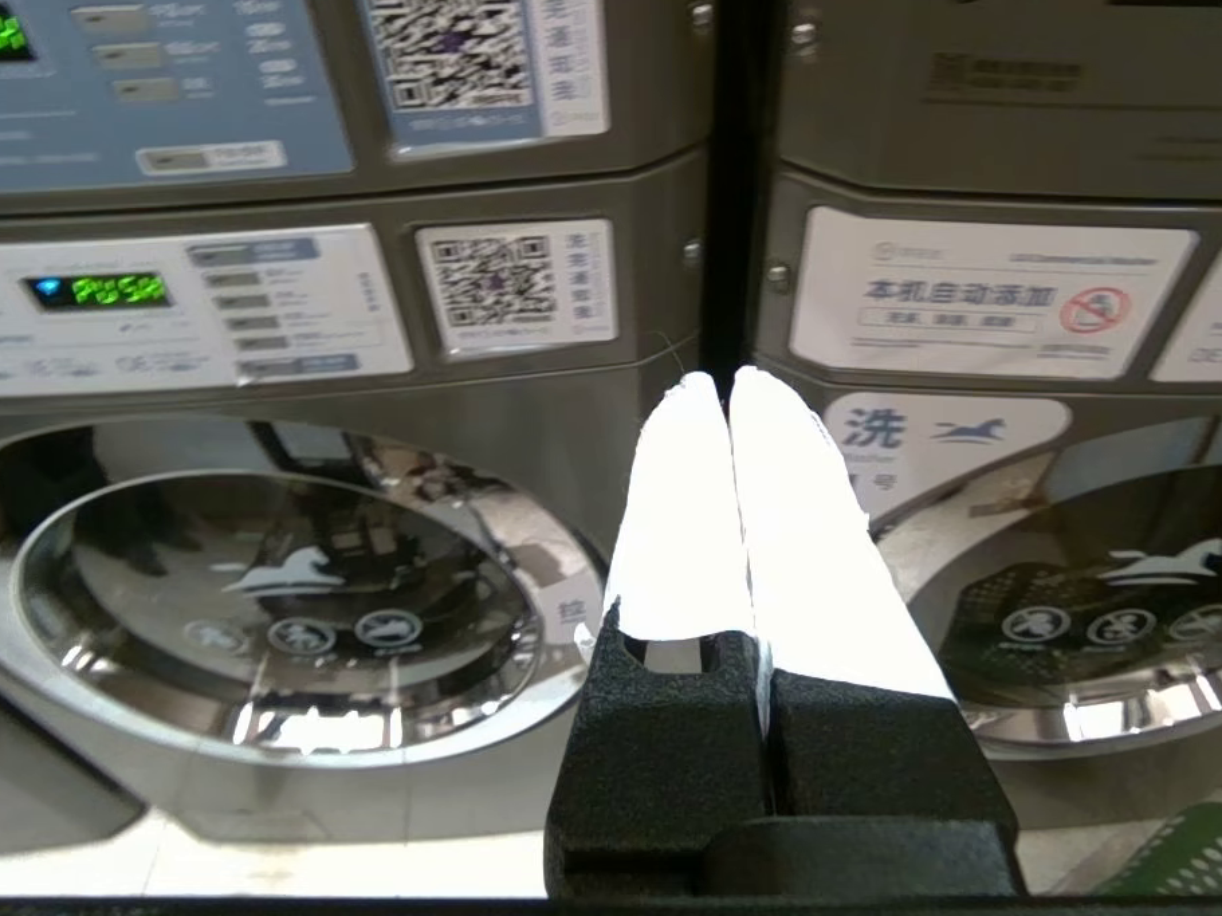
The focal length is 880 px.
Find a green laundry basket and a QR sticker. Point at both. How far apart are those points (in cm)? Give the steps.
Green laundry basket: at (1219, 853), depth ≈ 89.8 cm
QR sticker: at (522, 276), depth ≈ 47.6 cm
Gap in the image plane ≈ 84.4 cm
Depth gap = 89.8 − 47.6 = 42.2 cm
Total distance = √(gap in the image plane² + depth gap²) = √(84.4² + 42.2²) = 94.4 cm
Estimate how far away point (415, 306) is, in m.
0.481
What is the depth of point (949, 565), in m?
0.663
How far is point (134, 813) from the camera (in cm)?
114.5
